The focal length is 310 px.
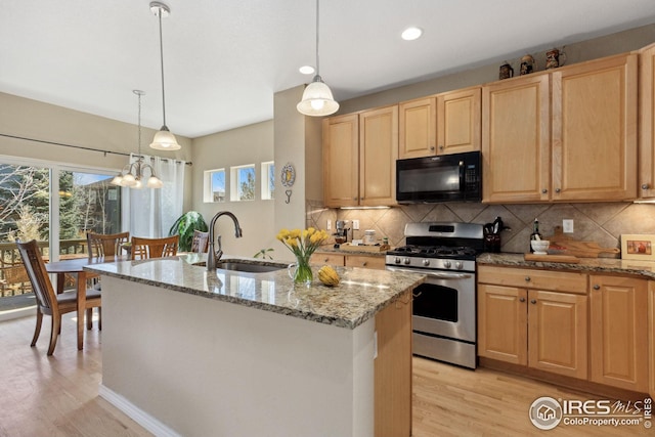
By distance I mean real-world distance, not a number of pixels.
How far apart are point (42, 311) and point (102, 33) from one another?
258 cm

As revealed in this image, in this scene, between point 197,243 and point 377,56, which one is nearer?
point 377,56

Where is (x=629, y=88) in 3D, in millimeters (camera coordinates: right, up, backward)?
(2156, 927, -2236)

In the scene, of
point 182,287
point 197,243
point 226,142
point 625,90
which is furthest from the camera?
point 226,142

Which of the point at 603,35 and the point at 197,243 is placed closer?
the point at 603,35

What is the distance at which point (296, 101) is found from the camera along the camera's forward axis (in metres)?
3.58

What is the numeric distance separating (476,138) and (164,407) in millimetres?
3082

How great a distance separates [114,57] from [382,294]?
10.7 feet

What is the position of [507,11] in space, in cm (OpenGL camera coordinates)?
(129, 149, -225)

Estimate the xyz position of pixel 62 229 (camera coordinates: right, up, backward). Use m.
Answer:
(-3.61, -0.15, -4.29)

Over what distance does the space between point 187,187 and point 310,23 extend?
424 centimetres

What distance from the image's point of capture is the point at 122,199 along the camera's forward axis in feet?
16.2

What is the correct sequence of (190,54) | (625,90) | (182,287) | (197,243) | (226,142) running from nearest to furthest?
(182,287)
(625,90)
(190,54)
(197,243)
(226,142)

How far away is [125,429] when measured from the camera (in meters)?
1.83

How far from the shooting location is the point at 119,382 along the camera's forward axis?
6.71 ft

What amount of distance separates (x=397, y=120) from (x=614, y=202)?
6.42 feet

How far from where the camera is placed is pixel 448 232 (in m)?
3.15

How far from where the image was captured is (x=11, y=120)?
3.76m

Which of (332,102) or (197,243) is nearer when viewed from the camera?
(332,102)

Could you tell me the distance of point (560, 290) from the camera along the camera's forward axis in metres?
2.28

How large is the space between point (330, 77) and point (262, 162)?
1933 millimetres

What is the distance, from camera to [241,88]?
11.8 ft

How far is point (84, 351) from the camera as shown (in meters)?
2.95
